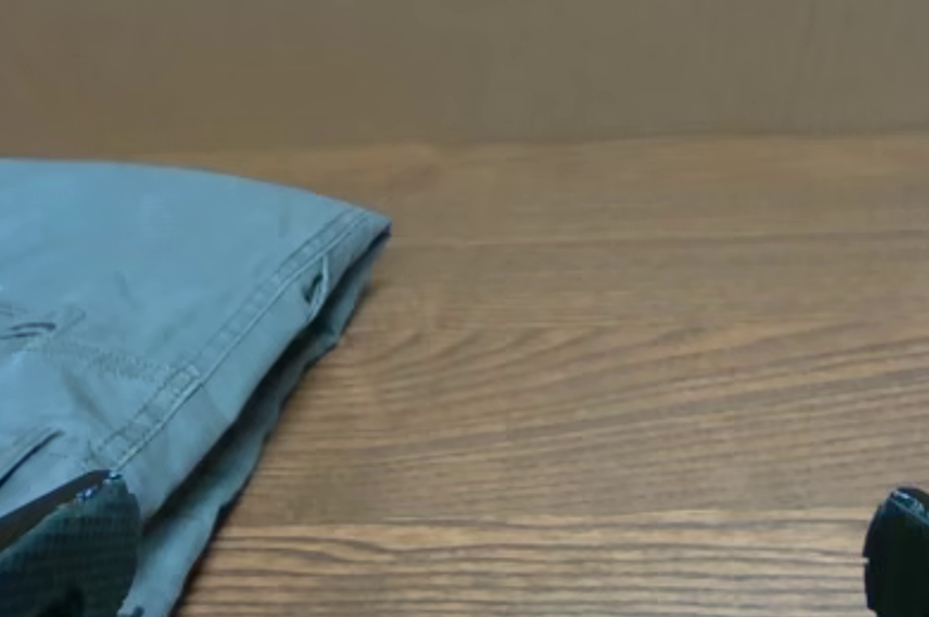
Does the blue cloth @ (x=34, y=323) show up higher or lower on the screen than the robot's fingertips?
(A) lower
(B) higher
(B)
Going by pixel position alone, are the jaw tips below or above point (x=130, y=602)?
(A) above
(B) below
(A)
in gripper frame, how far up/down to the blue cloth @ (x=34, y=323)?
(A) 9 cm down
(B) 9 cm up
(A)
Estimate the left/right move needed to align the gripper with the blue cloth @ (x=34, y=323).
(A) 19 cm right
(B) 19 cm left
(B)
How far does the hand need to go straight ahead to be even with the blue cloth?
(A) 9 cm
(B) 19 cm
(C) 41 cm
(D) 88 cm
(B)
